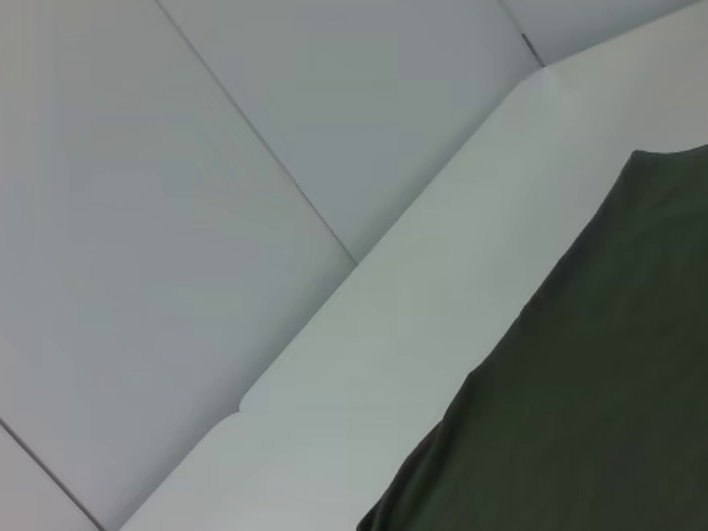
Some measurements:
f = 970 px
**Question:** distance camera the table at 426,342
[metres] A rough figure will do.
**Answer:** 0.78 m

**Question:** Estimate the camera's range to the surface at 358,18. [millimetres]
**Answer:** 1088 mm

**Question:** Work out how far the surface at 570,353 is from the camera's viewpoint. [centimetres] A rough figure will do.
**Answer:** 62 cm

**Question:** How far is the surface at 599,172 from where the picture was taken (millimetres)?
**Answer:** 837 mm

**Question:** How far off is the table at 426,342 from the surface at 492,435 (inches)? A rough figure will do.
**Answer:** 7 in

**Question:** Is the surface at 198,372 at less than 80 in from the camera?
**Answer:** yep

